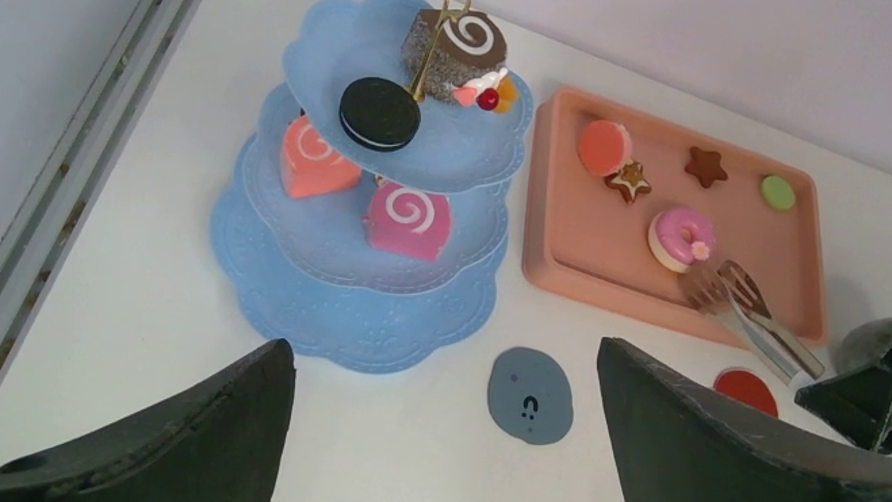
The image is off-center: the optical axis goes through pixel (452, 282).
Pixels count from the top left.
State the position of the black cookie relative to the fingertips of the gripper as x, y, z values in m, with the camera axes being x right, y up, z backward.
[-0.040, 0.114, -0.179]
